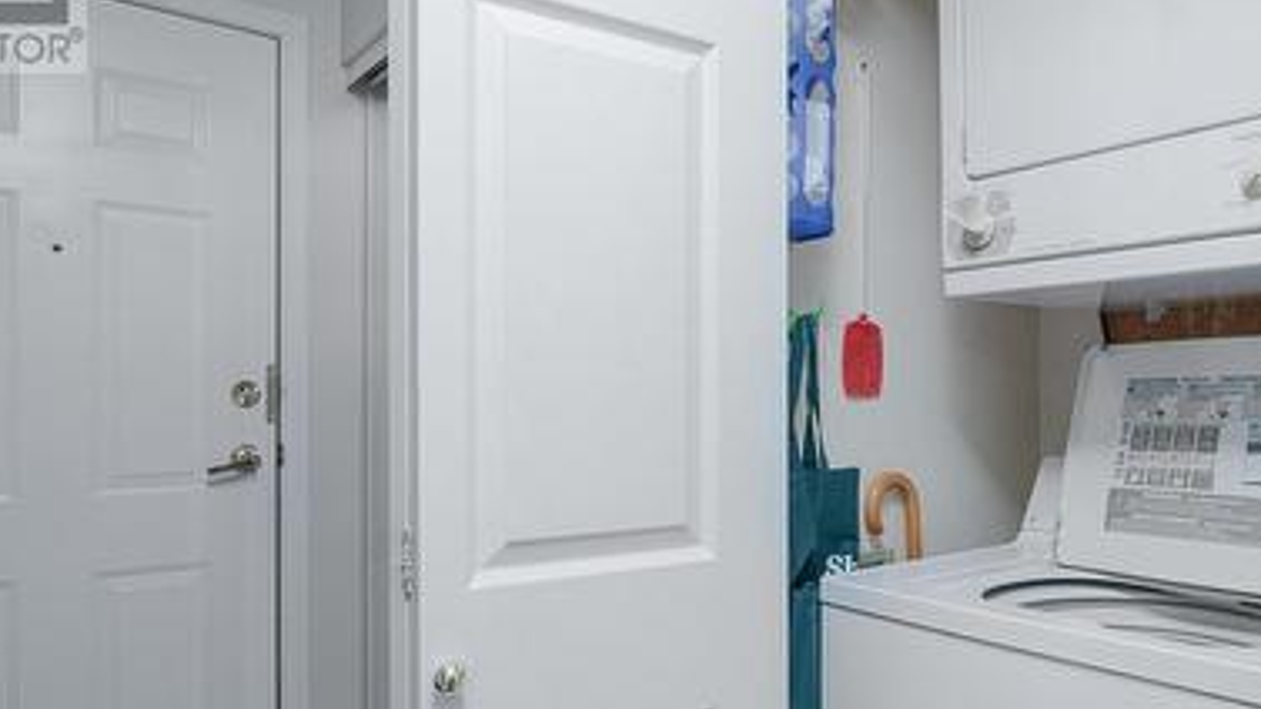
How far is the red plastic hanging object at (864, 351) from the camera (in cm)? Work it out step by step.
Endpoints: (862, 312), (861, 400)
Real size ~ 17.1 cm
Apparent size = sqrt((862 - 861)**2 + (400 - 312)**2) = 88 px
Focal length ~ 930 px
Depth = focal length * real size / apparent size = 930 * 17.1 / 88 = 180.7 cm
